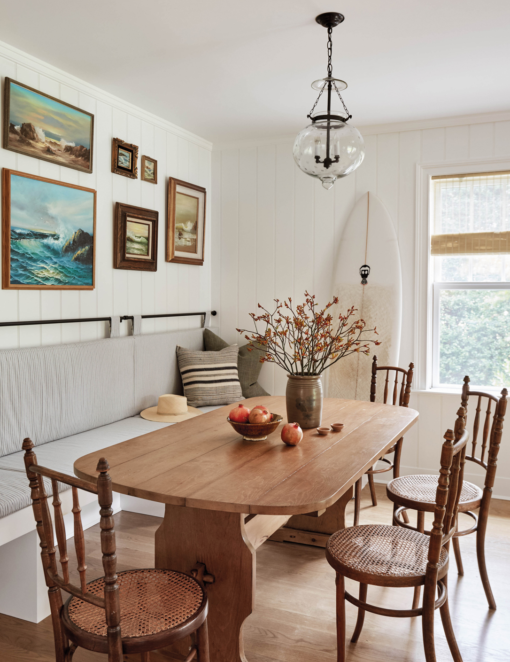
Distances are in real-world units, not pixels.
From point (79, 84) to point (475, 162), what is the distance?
255 centimetres

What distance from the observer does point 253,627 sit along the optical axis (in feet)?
7.12

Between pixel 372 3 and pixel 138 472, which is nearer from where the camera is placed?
pixel 138 472

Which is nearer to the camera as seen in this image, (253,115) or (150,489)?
(150,489)

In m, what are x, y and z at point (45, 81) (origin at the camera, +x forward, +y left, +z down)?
(2.96, 1.11, -1.32)

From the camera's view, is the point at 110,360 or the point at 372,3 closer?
the point at 372,3

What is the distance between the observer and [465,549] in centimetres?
289

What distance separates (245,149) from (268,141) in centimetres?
22

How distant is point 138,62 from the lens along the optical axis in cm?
294

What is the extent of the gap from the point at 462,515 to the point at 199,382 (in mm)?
1872

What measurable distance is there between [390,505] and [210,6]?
9.57 feet

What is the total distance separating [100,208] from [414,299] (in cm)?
221

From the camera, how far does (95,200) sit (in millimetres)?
3294

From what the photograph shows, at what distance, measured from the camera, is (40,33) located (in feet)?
8.58

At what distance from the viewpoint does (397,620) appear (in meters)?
2.25

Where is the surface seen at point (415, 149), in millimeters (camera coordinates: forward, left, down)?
(3900, -1127, -1273)

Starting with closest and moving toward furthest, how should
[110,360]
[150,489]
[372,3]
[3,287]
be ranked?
[150,489] → [372,3] → [3,287] → [110,360]

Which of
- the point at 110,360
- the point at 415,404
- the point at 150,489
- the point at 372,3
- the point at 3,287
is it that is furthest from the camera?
the point at 415,404

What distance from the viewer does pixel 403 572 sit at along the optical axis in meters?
1.66

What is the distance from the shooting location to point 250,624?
2.20 m

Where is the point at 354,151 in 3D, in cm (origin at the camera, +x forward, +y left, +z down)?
(228, -41, -74)

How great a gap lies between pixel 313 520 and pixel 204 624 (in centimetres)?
152

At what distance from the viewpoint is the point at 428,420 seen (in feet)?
12.8
